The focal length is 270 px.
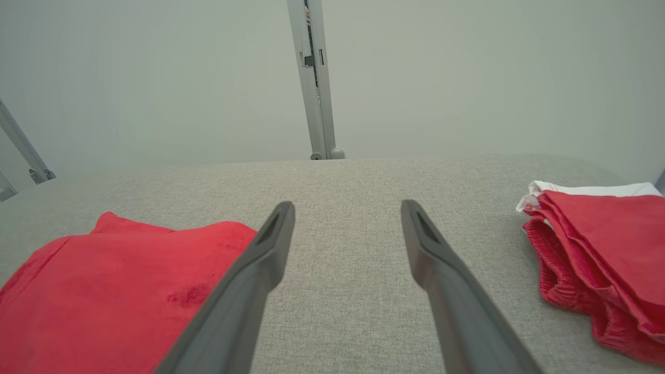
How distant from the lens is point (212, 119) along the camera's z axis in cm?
76.0

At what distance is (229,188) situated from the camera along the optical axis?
39.2cm

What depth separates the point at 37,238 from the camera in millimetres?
338

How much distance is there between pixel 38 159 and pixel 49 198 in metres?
0.741

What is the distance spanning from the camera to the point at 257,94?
70.9 cm

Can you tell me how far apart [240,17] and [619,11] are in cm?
81.6

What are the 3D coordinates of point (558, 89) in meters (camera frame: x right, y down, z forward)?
(0.533, -0.230, 0.608)

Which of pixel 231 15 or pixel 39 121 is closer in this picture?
pixel 231 15

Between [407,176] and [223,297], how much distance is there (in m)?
0.343

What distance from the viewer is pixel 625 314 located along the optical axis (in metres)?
0.156

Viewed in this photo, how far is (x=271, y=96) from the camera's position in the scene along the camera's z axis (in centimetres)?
70.8

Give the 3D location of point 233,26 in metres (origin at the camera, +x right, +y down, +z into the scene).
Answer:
(-0.233, -0.379, 0.629)

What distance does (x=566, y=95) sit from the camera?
2.012ft

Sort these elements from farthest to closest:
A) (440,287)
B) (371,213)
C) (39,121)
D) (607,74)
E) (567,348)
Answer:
1. (39,121)
2. (607,74)
3. (371,213)
4. (567,348)
5. (440,287)

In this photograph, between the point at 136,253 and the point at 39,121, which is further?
the point at 39,121

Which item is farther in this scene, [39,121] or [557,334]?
[39,121]

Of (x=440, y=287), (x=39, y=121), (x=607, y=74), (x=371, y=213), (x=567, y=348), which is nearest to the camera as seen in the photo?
(x=440, y=287)

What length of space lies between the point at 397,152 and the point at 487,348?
72.2 centimetres

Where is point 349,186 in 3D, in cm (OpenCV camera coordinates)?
(2.3, -0.1, 36.8)

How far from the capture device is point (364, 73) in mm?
655

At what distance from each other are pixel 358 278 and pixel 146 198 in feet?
1.108

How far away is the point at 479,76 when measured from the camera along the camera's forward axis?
620mm

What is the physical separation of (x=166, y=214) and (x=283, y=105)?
0.455m
